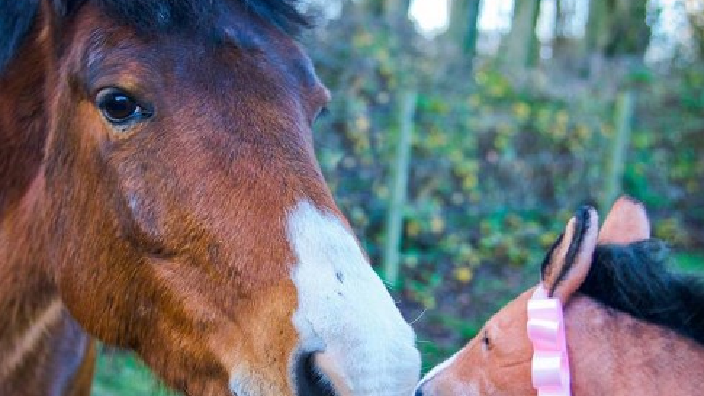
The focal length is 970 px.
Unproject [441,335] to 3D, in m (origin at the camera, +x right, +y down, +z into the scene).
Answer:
(0.63, 0.96, 6.75)

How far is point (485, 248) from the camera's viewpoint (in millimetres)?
7765

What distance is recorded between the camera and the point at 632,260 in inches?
84.0

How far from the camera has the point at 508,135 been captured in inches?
335

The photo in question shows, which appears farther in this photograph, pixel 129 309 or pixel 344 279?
pixel 129 309

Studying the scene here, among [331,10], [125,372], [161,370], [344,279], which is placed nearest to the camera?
[344,279]

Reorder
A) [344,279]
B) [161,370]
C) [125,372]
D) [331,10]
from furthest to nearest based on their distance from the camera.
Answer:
[331,10]
[125,372]
[161,370]
[344,279]

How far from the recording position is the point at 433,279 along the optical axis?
7.46 metres

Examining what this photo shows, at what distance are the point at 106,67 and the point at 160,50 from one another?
0.11 meters

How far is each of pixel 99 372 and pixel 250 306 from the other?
15.7 ft

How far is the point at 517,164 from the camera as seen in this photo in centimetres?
851

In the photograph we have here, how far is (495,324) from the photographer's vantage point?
86.5 inches

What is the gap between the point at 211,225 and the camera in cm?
173

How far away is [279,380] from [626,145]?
782 cm

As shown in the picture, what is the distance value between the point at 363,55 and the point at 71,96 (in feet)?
21.0

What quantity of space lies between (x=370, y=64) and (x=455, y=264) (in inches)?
75.4

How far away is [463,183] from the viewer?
826 centimetres

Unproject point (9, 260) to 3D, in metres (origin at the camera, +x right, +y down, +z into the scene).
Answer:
(-0.81, 0.15, 2.28)

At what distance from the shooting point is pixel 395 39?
870 cm

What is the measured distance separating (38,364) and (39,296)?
31 centimetres

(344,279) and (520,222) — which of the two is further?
(520,222)

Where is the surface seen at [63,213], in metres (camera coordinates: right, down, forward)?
(-0.61, 0.03, 2.05)

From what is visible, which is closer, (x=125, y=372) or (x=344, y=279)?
(x=344, y=279)
